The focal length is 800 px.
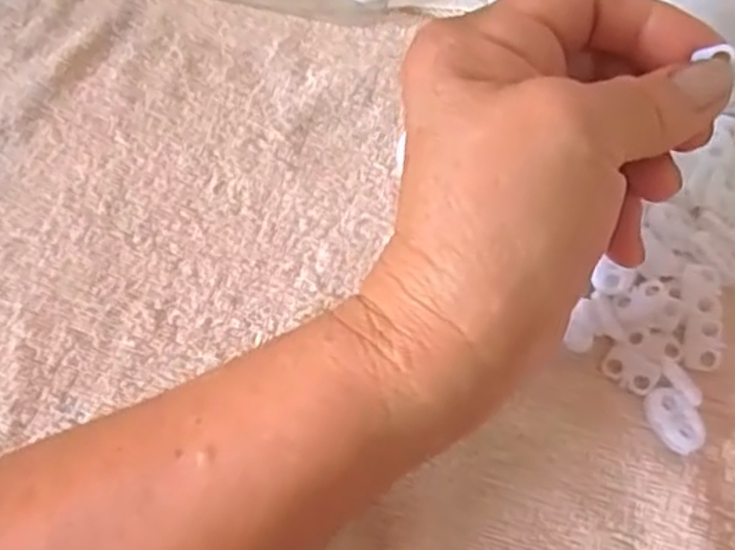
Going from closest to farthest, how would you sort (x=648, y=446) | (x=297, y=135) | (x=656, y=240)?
(x=648, y=446)
(x=656, y=240)
(x=297, y=135)

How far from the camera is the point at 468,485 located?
259 millimetres

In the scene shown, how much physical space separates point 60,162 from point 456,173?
0.197 m

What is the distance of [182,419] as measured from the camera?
8.09 inches

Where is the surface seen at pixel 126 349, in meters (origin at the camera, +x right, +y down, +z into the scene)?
(-0.086, 0.027, 0.284)

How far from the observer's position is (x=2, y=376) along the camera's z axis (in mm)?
280

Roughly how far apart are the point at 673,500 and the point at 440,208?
0.133 metres

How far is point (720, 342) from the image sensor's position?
0.900 feet

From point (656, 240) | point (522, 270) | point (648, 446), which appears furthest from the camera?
point (656, 240)

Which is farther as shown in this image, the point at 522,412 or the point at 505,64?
the point at 522,412

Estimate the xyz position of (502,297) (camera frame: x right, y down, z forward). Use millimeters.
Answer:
(32, 5, 187)

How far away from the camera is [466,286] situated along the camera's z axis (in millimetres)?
190

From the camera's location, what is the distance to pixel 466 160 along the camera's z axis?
0.191 metres

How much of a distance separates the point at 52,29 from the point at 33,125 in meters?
0.054

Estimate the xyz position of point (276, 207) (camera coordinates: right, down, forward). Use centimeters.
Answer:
(-3.5, -2.7, 30.9)

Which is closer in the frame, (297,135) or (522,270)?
(522,270)

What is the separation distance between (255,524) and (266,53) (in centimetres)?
21.5

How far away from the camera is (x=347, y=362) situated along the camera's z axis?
197mm

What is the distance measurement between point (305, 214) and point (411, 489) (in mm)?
113

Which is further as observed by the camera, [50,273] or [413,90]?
[50,273]

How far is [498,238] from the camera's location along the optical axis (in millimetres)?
187

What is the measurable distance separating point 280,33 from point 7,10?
5.03 inches

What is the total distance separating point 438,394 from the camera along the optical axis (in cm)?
19.6
